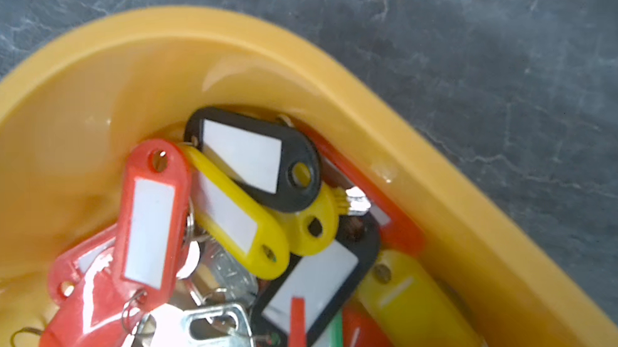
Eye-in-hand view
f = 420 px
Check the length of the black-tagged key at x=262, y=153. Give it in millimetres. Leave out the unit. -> 40
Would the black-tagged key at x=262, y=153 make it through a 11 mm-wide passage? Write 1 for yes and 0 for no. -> 0
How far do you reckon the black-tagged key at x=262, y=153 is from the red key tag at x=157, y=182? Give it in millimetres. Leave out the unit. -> 33
